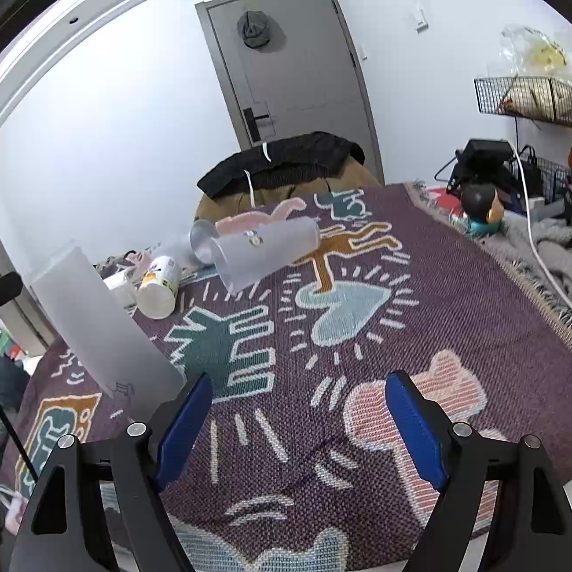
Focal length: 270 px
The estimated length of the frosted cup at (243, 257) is 16.2 cm.
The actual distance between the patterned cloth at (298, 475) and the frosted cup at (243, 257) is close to 25.9 cm.
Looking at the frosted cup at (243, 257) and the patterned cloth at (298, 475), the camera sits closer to the patterned cloth.
